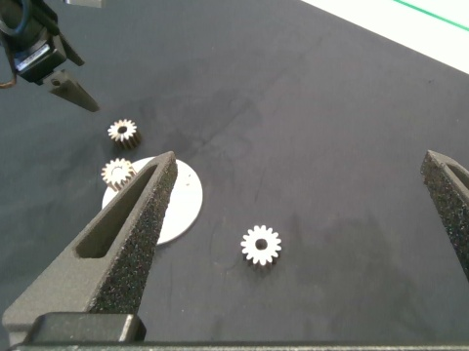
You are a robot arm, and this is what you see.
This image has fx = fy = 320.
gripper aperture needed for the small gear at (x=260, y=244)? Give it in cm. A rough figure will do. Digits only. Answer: 5
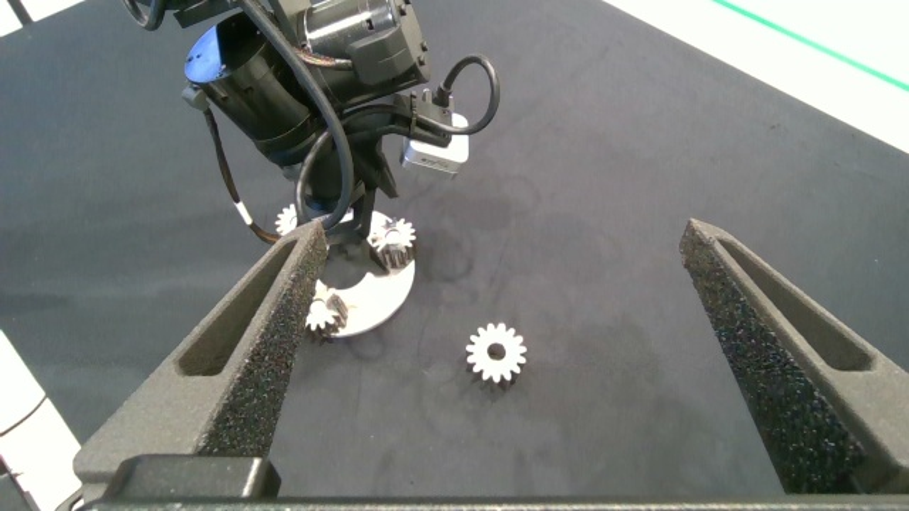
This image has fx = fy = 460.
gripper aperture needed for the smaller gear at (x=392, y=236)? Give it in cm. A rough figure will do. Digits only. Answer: 4
